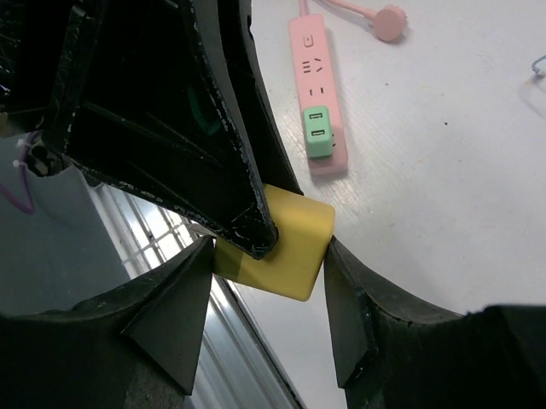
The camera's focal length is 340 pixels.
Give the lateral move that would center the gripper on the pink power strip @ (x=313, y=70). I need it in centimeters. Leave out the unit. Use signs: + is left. -4.2
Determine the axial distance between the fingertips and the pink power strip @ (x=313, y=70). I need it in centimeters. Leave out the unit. 28.9
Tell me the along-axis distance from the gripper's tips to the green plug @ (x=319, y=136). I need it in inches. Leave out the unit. 6.8
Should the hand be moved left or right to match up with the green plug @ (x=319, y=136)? right
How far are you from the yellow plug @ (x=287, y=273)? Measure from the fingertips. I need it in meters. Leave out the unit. 0.016
